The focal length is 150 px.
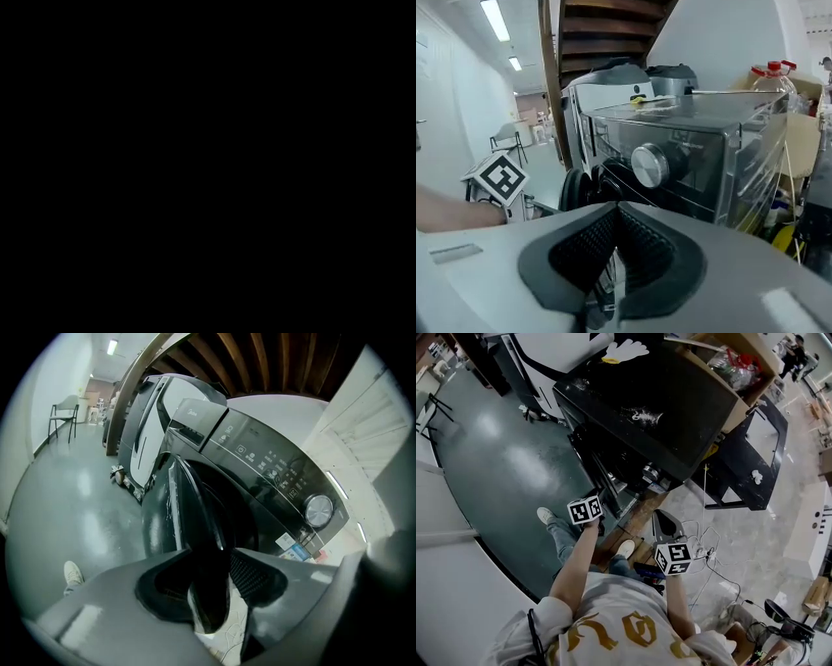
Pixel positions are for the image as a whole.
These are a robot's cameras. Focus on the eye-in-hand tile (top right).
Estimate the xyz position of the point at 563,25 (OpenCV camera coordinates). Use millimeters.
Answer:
(-548, -1206, 943)

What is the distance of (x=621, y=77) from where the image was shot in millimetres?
764

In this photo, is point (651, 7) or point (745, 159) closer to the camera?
point (745, 159)

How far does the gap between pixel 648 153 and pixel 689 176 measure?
2.31 inches

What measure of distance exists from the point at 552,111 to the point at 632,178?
67.36 inches

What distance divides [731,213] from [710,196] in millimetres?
67

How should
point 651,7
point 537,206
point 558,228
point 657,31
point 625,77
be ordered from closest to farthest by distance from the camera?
1. point 558,228
2. point 537,206
3. point 625,77
4. point 651,7
5. point 657,31

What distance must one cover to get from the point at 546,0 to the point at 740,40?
6.351 feet

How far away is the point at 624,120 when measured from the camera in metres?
0.267

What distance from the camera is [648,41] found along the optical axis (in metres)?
1.503

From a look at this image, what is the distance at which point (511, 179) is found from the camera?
0.201 meters

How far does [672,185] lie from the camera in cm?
20.2

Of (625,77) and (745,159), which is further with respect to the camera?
(625,77)

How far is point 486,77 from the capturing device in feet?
6.393

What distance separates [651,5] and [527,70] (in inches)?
133.18

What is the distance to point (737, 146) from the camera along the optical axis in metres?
0.142

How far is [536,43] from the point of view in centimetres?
231.3

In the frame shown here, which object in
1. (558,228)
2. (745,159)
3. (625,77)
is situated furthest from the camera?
(625,77)

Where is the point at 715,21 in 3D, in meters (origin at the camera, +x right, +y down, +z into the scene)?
(0.821, -1.193, 0.836)

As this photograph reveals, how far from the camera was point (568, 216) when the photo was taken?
0.313 feet

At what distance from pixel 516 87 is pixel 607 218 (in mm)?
4368

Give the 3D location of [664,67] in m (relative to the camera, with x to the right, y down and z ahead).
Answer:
(0.361, -0.836, 1.130)
